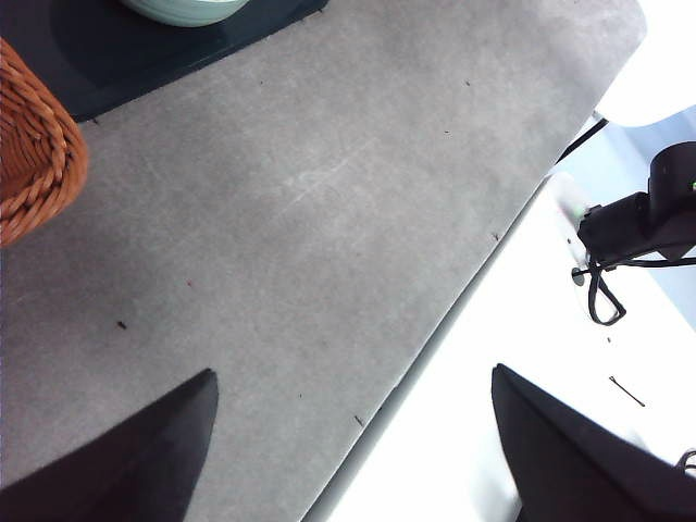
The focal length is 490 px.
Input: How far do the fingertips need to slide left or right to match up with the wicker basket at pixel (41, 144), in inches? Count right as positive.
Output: -5.5
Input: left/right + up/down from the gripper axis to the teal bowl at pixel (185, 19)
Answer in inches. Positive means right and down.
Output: (-4.2, -4.1)
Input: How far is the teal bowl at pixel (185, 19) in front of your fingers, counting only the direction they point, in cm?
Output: 23.3
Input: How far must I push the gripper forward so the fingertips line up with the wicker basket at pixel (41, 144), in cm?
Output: 11.9
